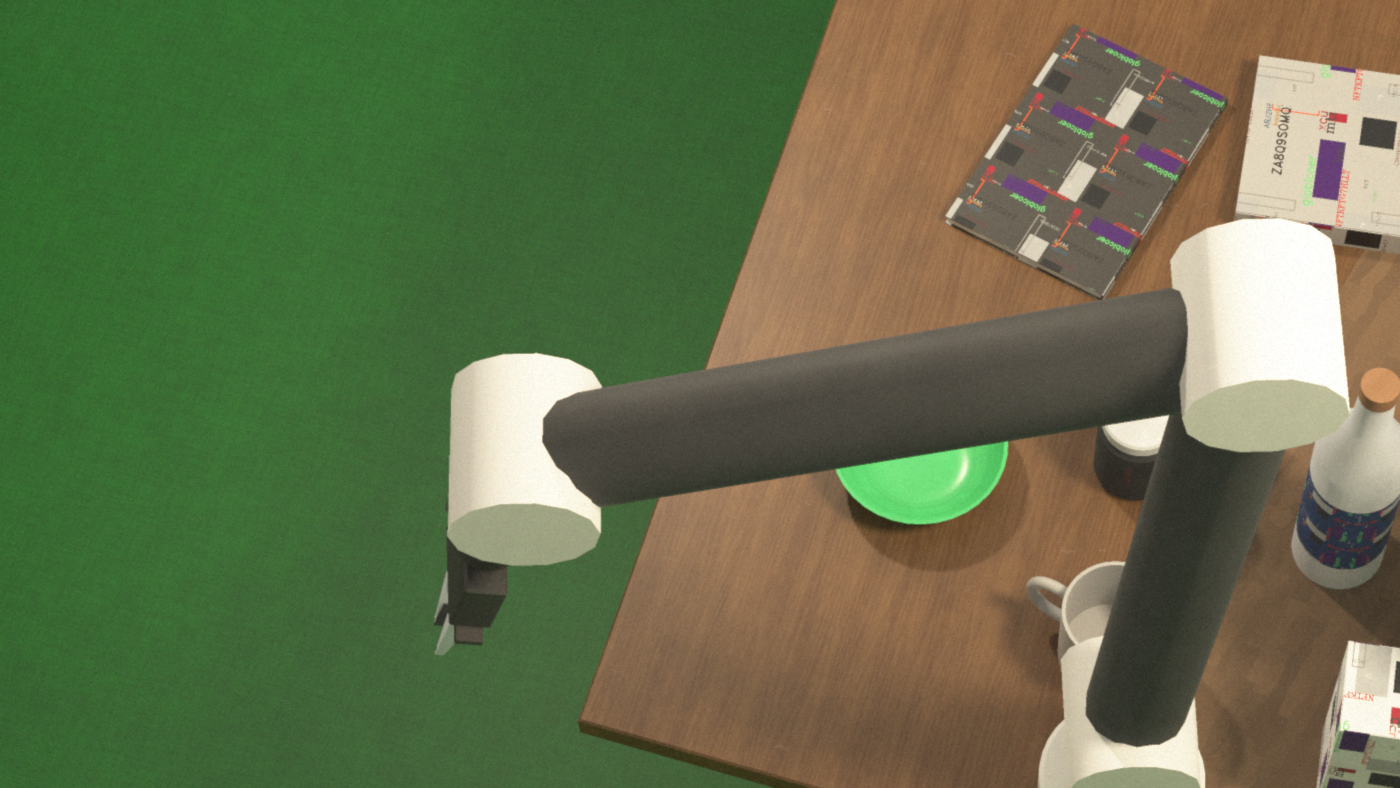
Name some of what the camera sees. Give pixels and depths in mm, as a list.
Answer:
- bottle (1352, 490): 2850 mm

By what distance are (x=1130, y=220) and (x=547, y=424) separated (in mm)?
927

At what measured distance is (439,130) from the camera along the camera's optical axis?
4.043 m

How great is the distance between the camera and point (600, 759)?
3.700 metres

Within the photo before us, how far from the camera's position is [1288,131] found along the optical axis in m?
3.179

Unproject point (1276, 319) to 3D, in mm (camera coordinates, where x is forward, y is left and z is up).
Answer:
(2185, -347, 45)

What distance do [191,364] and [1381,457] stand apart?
154.2 centimetres

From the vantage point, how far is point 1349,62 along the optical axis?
127.73 inches

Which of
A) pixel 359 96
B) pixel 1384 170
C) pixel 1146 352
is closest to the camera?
pixel 1146 352

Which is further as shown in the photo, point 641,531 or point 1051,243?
point 641,531

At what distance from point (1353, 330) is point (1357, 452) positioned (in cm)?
31.8

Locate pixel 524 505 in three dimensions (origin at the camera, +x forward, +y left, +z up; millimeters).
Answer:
(2370, 114, -73)

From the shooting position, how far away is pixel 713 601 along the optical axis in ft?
9.971

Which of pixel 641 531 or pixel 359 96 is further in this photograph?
pixel 359 96

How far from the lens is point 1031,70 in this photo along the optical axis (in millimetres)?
3256

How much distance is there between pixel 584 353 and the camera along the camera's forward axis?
3.910 meters

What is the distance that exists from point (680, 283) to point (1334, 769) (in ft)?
4.233

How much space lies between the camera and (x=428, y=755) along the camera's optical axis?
3.711 m
